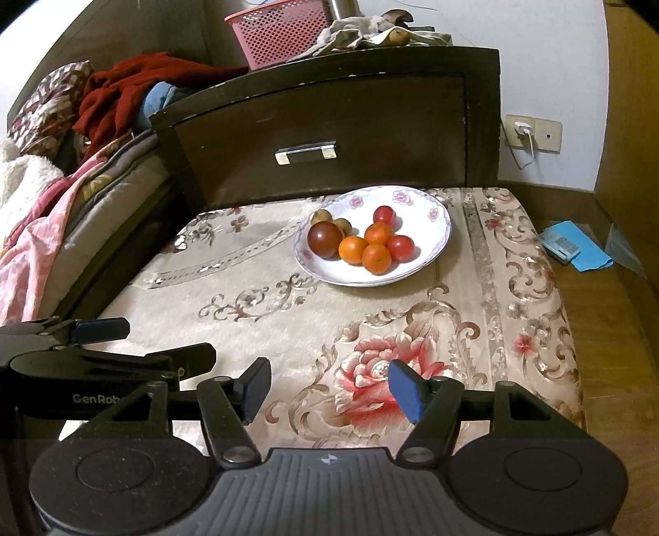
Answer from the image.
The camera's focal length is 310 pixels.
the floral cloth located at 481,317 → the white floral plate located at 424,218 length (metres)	0.15
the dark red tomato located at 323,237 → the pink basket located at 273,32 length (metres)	0.48
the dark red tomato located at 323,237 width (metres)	0.04
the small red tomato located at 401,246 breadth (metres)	0.03
